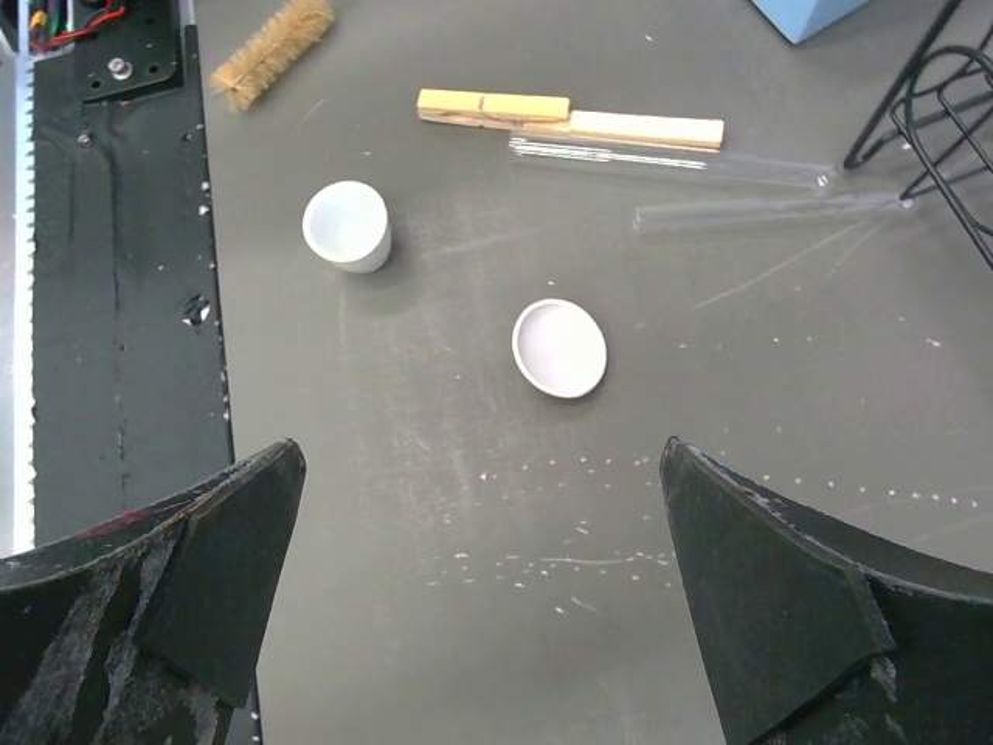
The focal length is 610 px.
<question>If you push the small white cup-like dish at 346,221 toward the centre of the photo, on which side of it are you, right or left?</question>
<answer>left</answer>
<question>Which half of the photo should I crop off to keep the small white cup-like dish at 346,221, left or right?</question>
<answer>right</answer>
